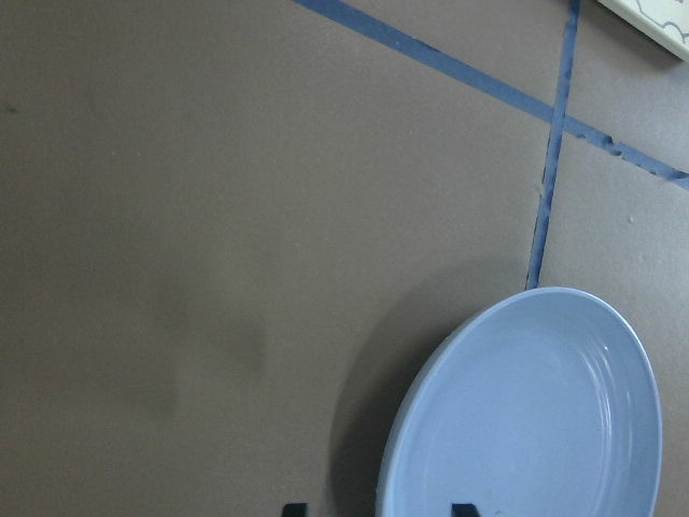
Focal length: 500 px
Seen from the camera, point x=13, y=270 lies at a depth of 17 centimeters.
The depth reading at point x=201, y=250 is 20 centimeters.
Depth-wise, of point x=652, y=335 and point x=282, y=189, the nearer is point x=282, y=189.
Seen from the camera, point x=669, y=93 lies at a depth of 34 centimeters.
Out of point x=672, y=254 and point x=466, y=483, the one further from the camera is point x=672, y=254.
